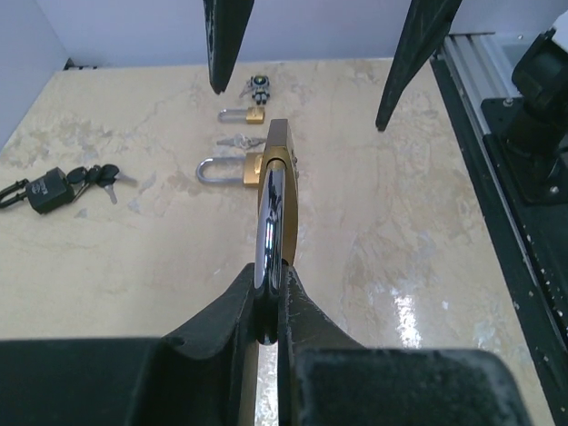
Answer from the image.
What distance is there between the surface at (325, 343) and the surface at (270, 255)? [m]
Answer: Roughly 0.051 meters.
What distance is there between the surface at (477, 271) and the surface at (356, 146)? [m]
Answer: Roughly 0.232 meters.
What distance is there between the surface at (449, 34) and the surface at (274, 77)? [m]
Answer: Roughly 0.343 meters.
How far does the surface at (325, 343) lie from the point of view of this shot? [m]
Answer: About 0.073 meters from the camera.
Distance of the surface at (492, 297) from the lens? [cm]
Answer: 37.2 centimeters.
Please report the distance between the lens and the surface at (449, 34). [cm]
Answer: 65.6 centimeters, roughly.
